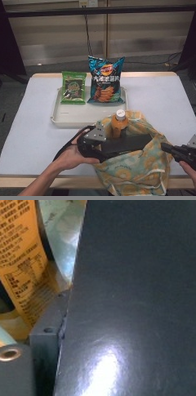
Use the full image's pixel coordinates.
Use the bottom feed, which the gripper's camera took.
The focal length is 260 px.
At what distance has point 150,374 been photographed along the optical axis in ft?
0.207

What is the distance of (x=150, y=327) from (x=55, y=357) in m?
0.028

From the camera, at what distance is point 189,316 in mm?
73

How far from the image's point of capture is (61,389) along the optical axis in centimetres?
6.4

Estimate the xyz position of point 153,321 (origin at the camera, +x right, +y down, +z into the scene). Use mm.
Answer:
(16, 7, 73)

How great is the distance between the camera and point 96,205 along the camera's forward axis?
10.9cm

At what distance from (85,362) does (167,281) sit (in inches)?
1.44

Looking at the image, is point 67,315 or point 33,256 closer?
point 67,315

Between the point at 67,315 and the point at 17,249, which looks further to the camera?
the point at 17,249

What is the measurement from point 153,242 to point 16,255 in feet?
0.191

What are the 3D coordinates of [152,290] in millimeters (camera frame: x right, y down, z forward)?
(17, -2, 80)

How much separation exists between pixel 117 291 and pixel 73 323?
0.056 feet

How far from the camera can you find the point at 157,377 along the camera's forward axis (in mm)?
63

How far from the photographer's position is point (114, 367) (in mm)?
65

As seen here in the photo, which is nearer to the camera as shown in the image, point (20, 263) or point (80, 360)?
point (80, 360)

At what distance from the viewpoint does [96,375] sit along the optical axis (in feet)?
0.212

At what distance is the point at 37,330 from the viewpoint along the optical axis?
0.075 meters
